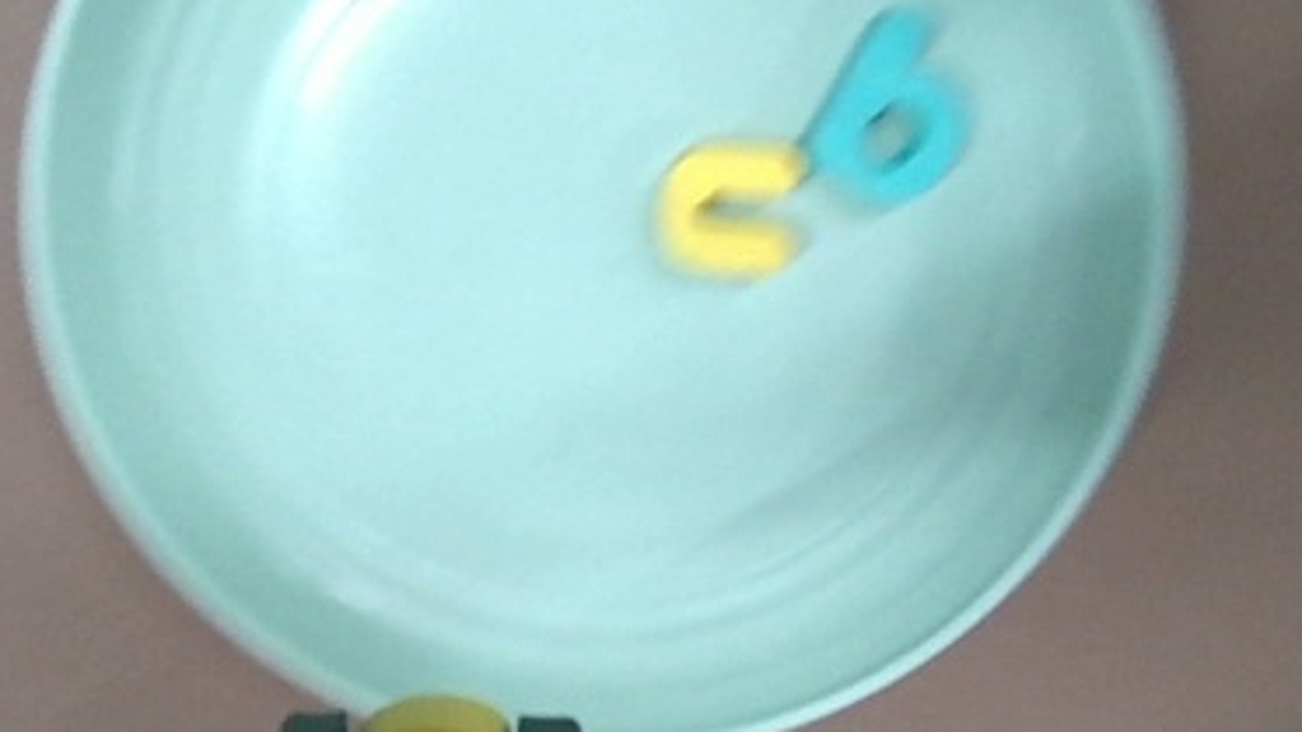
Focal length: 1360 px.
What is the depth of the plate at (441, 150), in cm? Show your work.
True span: about 19.6 cm
Edge pixels: (41, 68), (1172, 301)
Apparent span = sqrt((1172 - 41)^2 + (301 - 68)^2) = 1155 px
Depth = focal length * true span / apparent span = 1360 * 19.6 / 1155 = 23.1 cm
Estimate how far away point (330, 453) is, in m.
0.270
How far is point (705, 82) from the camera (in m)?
0.248
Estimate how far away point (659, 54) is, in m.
0.247
